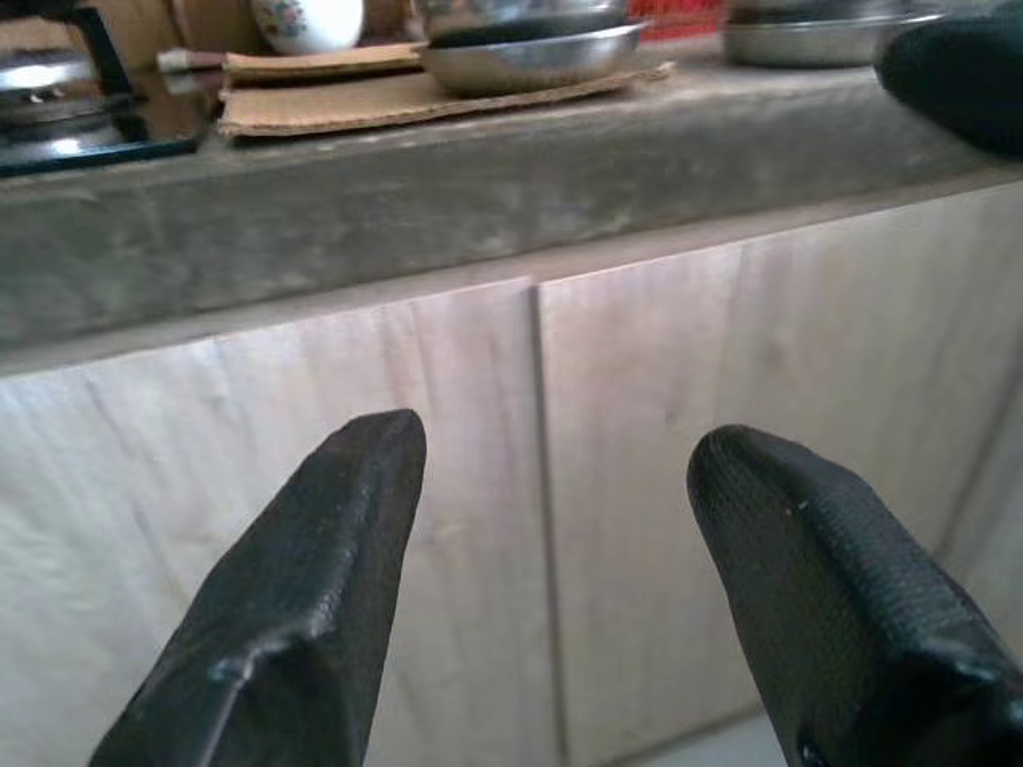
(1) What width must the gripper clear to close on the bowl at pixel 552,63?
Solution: 3 cm
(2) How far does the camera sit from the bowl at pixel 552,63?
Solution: 40 cm
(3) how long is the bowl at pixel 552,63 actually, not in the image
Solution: 13 cm
